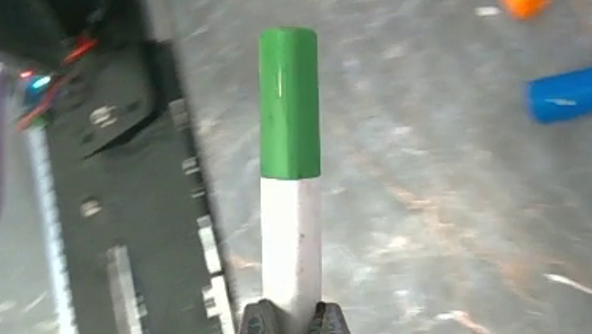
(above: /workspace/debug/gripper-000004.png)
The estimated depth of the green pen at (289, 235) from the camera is 0.14 meters.
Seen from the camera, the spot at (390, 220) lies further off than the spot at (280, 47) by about 0.15 meters.
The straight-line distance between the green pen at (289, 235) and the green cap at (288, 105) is 0.03 meters.
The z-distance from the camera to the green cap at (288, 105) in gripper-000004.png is 0.14 meters.
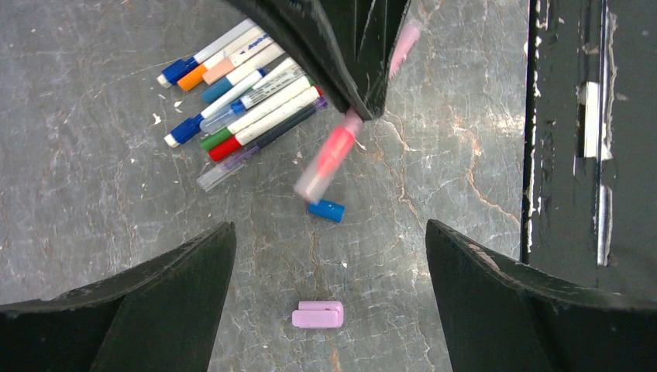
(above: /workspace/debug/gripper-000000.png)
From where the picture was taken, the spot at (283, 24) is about 0.13 meters away.
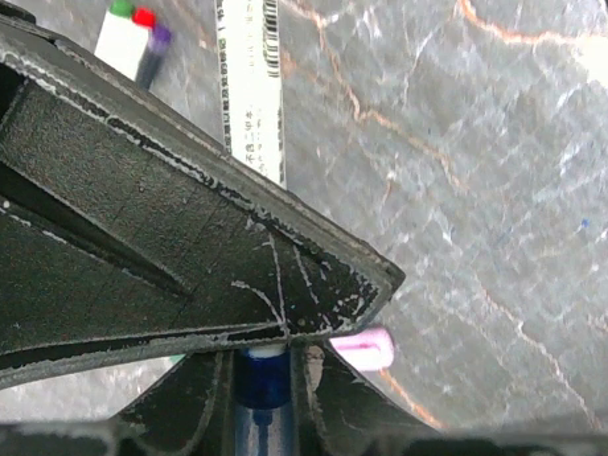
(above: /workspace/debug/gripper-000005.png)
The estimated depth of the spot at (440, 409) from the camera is 0.35 meters.
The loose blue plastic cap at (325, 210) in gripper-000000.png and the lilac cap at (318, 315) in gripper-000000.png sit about 0.09 meters from each other.
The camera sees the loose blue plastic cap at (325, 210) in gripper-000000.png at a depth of 0.30 meters.
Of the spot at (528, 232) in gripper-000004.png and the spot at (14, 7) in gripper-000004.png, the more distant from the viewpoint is the spot at (528, 232) in gripper-000004.png.
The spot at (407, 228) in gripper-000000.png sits 0.31 meters from the camera.
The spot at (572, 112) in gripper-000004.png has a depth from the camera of 0.24 meters.
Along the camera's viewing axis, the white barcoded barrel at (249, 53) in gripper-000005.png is 0.11 meters out.
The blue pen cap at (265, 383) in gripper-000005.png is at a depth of 0.11 meters.
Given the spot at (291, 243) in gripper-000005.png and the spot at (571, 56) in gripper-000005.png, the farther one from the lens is the spot at (571, 56) in gripper-000005.png.
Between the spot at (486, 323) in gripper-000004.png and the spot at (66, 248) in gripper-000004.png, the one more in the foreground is the spot at (486, 323) in gripper-000004.png.
